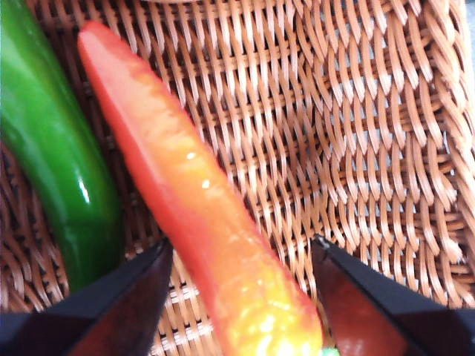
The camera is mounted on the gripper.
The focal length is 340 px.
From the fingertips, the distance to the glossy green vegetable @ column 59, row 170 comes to 6.9 centimeters.
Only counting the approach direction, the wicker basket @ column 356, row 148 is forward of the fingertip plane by 3.8 centimeters.
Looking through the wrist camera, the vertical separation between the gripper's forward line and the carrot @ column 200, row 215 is 1.8 centimeters up.
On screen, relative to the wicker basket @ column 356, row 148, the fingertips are lower.
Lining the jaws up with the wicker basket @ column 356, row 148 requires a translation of 4.9 centimeters to the right and 3.2 centimeters up.
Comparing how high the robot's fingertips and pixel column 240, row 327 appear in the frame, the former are higher.
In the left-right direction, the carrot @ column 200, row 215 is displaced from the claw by 1.6 centimeters to the left.
